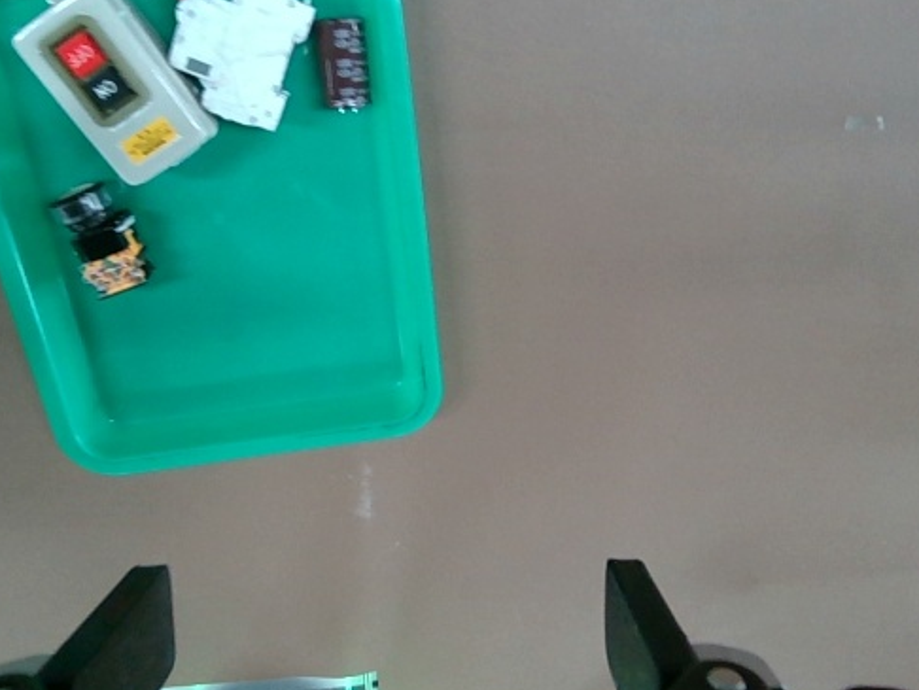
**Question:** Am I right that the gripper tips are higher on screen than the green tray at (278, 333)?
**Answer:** no

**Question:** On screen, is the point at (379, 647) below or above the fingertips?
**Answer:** below

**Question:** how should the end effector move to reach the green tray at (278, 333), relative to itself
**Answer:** left 102mm / up 8mm / forward 347mm

